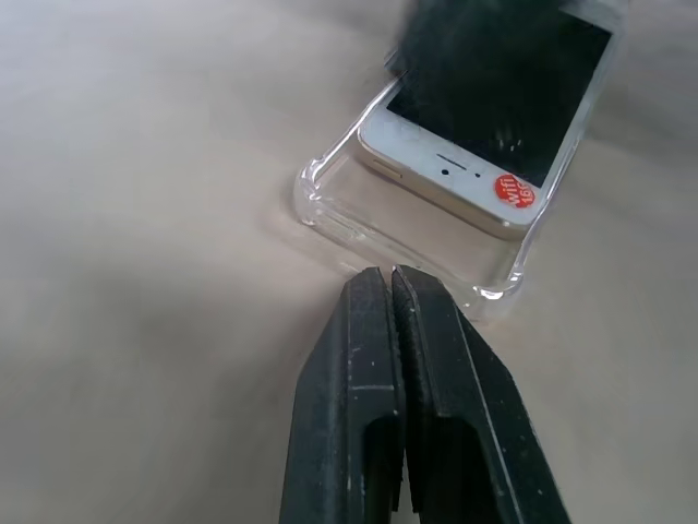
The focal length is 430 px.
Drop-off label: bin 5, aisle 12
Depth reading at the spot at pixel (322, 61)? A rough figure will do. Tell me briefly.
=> The spot at pixel (322, 61) sits about 0.14 m away.
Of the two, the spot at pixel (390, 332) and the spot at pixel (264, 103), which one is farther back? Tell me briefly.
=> Farther: the spot at pixel (264, 103)
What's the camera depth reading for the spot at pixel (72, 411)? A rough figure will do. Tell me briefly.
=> Its depth is about 0.08 m.
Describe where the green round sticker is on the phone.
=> The sticker is red, not green.
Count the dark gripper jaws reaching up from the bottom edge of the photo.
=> Two jaws.
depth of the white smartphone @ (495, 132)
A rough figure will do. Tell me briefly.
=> It's 0.13 m away.
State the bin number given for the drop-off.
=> The drop-off is bin 5.
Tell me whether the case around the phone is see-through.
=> Yes, the case is see-through.
